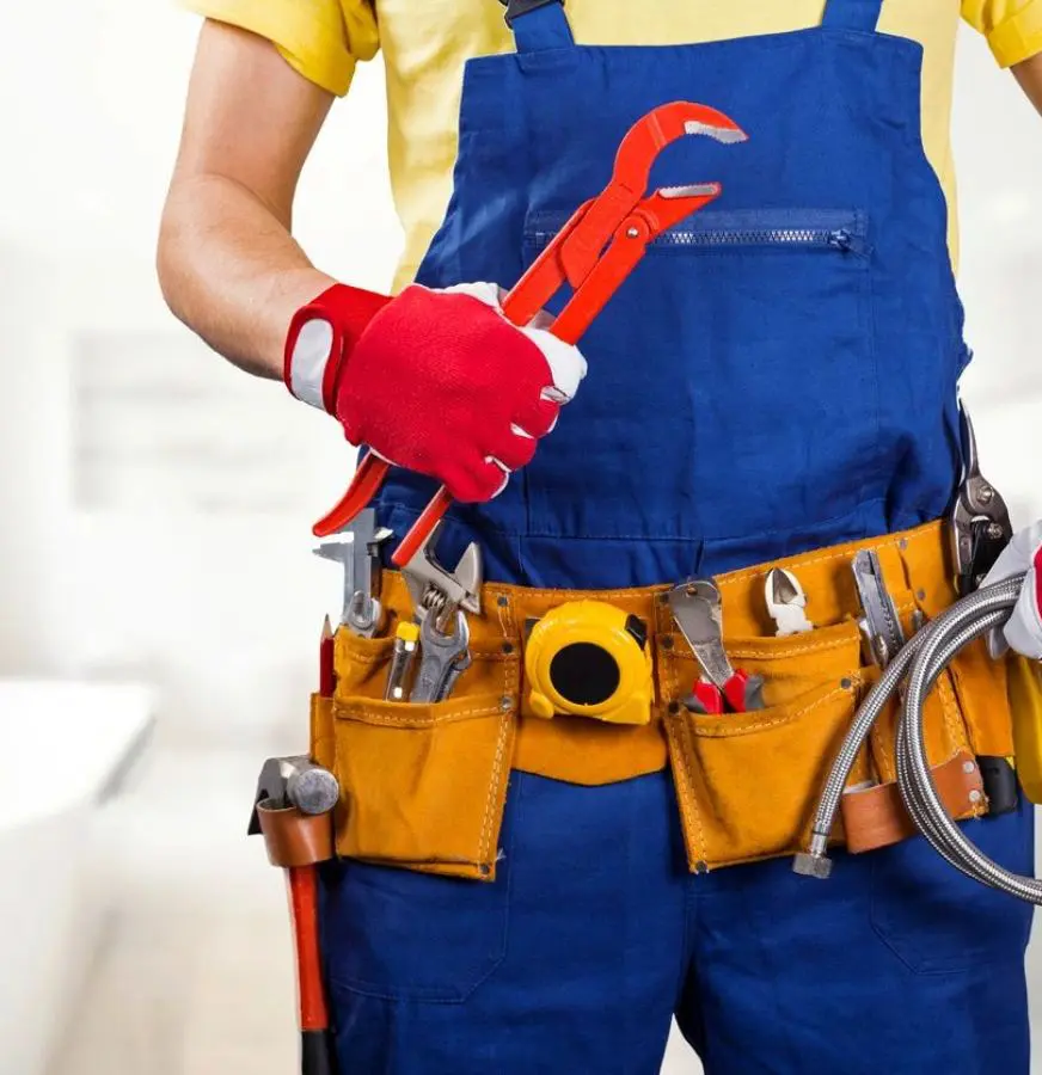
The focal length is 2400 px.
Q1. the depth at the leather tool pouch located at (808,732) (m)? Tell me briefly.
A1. 1.49 m.

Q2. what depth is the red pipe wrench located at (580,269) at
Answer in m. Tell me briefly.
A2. About 1.35 m.

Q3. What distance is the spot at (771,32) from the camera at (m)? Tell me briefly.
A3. Close to 1.49 m.

